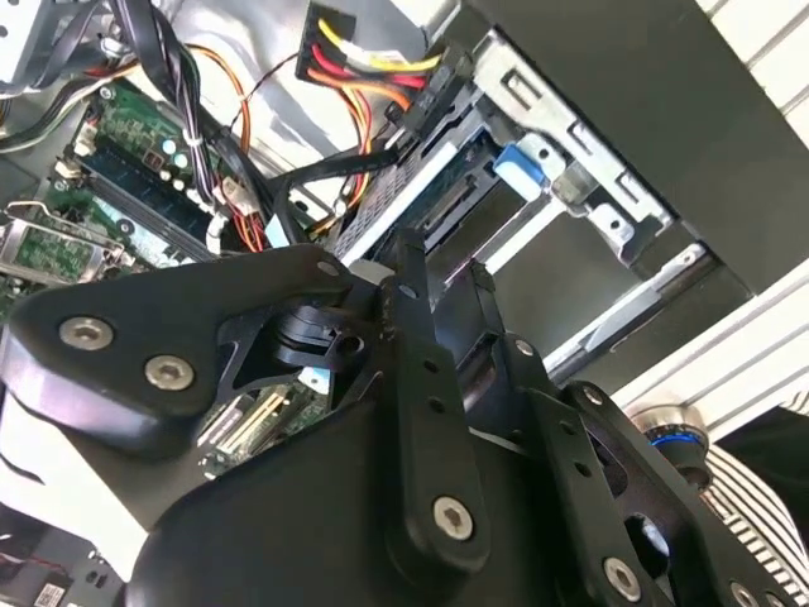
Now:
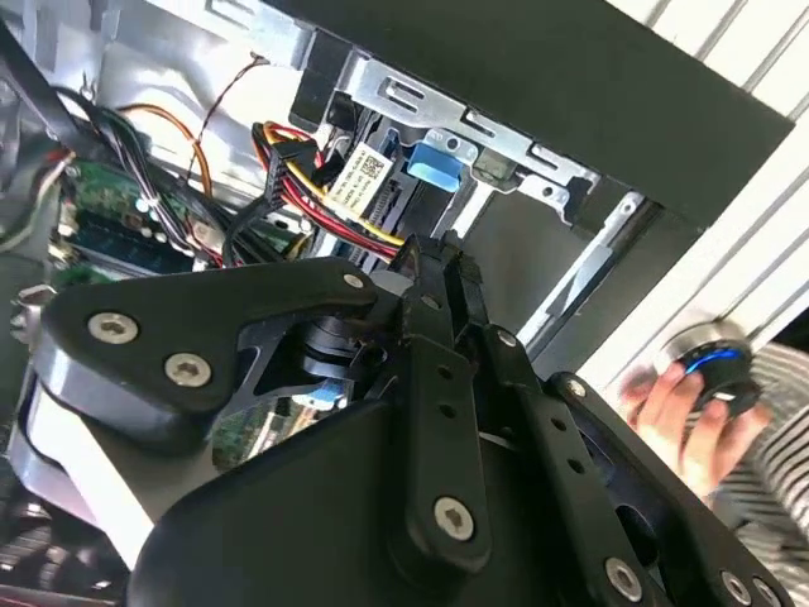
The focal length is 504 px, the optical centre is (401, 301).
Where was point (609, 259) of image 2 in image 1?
[656, 304]
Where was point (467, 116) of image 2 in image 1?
[573, 129]
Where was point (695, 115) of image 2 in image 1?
[779, 185]
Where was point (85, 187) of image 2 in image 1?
[113, 114]
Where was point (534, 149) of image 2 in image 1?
[623, 178]
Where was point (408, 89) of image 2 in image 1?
[529, 86]
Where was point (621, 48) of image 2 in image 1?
[736, 103]
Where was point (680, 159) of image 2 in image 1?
[752, 223]
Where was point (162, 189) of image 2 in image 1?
[205, 132]
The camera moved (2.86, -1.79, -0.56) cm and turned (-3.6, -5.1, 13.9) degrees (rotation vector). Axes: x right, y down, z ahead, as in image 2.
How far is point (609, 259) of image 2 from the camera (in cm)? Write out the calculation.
Match in image 1: (656, 304)
Lens distortion: small
With the camera's turn undone = (656, 304) rotated by (3.6, 5.1, -13.9) degrees = (705, 201)
Disparity in x = 705 - 609 = 96 px
Pixels from centre = 705 - 401 = 304 px
Depth = (focal length * move right - pixels from centre * move ahead) / disparity = (504 * 2.86 - 304 * (-0.56)) / 96 = (1441.44 - (-170.24)) / 96 = 1611.68 / 96 = 16.8 cm
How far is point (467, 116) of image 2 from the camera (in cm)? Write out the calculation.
Match in image 1: (573, 129)
Lens distortion: small
With the camera's turn undone = (573, 129) rotated by (3.6, 5.1, -13.9) degrees = (576, 42)
Disparity in x = 576 - 467 = 109 px
Pixels from centre = 576 - 401 = 175 px
Depth = (focal length * move right - pixels from centre * move ahead) / disparity = (504 * 2.86 - 175 * (-0.56)) / 109 = (1441.44 - (-98)) / 109 = 1539.44 / 109 = 14.1 cm
